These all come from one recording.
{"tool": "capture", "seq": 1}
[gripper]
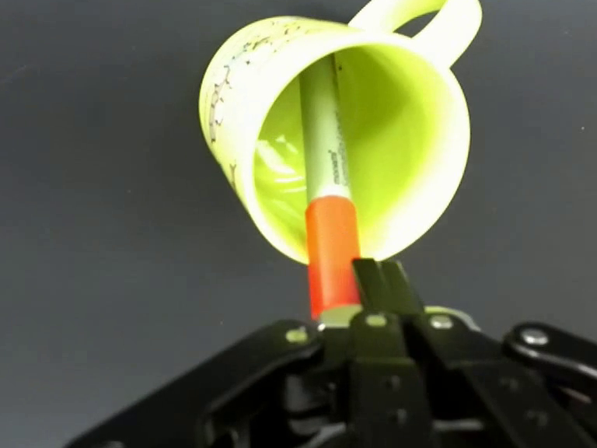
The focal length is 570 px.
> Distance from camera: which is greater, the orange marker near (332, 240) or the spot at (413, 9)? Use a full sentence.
In terms of distance to the camera, between the orange marker near (332, 240) and the spot at (413, 9) the larger belongs to the spot at (413, 9).
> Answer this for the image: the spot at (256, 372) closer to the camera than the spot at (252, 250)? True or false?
True.
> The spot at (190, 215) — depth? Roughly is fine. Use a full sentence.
The spot at (190, 215) has a depth from the camera of 29 centimetres.
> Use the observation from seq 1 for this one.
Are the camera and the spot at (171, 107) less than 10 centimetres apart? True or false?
False.
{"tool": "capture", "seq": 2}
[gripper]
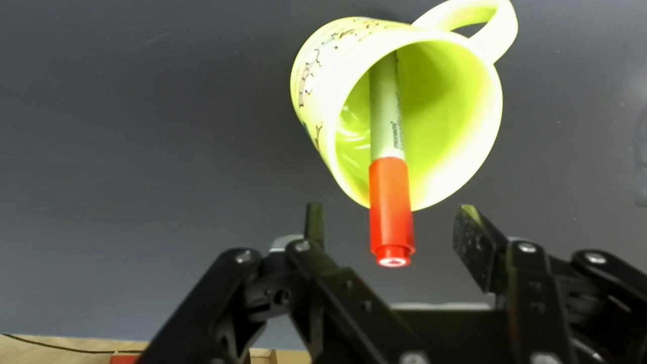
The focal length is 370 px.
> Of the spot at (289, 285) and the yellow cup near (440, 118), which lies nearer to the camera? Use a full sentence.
Checking the spot at (289, 285) against the yellow cup near (440, 118), the one with less depth is the spot at (289, 285).
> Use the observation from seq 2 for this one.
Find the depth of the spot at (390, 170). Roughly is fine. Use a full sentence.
Seen from the camera, the spot at (390, 170) lies at a depth of 17 centimetres.
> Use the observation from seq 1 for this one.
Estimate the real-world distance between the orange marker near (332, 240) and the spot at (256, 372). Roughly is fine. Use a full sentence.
The spot at (256, 372) lies at a distance from the orange marker near (332, 240) of about 8 centimetres.
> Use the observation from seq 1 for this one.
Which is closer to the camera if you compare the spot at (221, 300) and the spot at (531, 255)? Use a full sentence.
Of the spot at (221, 300) and the spot at (531, 255), the one in front from the camera's view is the spot at (221, 300).
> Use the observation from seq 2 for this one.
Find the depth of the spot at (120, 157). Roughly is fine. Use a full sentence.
As far as I can tell, the spot at (120, 157) is 23 centimetres from the camera.
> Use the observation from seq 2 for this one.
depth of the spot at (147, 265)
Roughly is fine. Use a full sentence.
The range from the camera to the spot at (147, 265) is 27 centimetres.
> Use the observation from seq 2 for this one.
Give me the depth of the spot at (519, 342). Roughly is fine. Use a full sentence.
The image puts the spot at (519, 342) at a depth of 7 centimetres.
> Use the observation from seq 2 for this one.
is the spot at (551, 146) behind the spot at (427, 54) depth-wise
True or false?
True.
